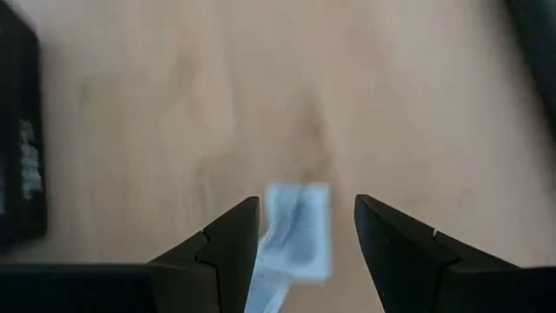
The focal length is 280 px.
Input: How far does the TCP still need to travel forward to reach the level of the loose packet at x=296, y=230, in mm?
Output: 33
